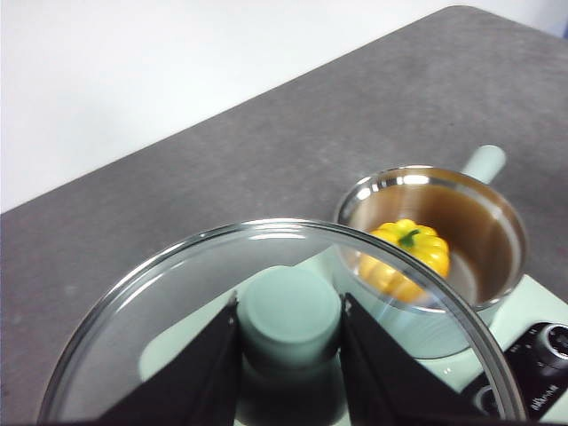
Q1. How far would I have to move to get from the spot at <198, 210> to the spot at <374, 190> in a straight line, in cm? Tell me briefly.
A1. Just about 28.2 centimeters.

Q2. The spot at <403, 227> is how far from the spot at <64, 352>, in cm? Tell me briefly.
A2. It comes to 31.4 centimeters.

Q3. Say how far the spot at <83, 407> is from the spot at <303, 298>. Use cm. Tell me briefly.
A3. Roughly 9.2 centimeters.

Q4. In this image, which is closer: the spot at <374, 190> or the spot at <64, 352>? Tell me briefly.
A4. The spot at <64, 352> is closer.

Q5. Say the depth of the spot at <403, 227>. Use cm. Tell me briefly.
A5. 39.2 centimeters or so.

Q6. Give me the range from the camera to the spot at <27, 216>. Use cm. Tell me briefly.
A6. Roughly 58.3 centimeters from the viewpoint.

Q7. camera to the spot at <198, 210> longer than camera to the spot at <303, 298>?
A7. Yep

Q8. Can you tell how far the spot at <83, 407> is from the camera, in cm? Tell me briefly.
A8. It's 13.8 centimeters away.

